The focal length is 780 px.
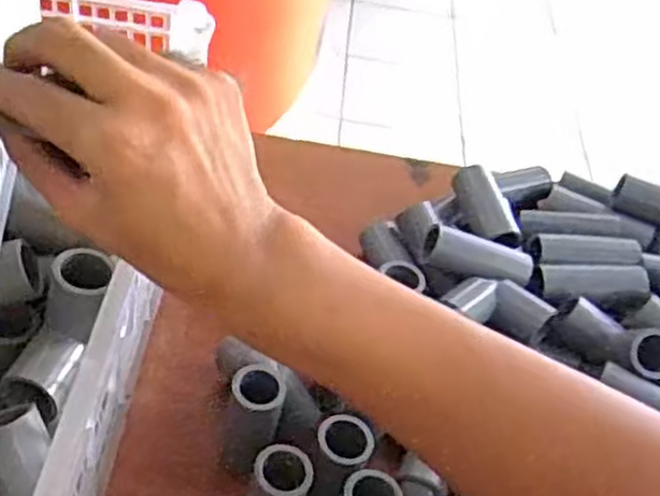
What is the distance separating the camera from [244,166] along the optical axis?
1.075 feet

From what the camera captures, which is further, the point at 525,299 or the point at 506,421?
the point at 525,299

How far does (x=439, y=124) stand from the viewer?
1963 millimetres

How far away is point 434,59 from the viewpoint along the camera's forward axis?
216.4 cm

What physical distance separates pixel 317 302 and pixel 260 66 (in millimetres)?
888

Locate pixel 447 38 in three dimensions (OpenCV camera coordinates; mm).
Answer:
(310, -568, 2227)

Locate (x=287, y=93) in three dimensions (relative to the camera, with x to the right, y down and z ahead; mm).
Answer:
(-70, -244, 1249)

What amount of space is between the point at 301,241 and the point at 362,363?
0.057 m

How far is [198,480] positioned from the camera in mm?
446

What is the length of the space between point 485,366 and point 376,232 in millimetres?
276

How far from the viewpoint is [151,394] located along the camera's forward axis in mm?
483

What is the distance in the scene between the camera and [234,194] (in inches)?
12.70

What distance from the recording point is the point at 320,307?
0.326 metres

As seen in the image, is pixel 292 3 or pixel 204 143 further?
pixel 292 3

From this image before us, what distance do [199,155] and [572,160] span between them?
1.862 metres

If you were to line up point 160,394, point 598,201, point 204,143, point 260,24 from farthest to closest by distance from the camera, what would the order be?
point 260,24 > point 598,201 > point 160,394 > point 204,143

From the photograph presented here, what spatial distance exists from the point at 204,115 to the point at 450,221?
0.340 metres

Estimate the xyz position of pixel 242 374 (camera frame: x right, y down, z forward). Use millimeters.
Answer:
(-48, 69, 423)

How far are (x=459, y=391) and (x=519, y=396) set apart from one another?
2.3 cm

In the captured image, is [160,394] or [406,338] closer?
[406,338]

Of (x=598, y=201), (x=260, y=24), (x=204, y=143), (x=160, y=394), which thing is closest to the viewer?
(x=204, y=143)

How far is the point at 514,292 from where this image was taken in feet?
1.724

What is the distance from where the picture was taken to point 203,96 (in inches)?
11.94
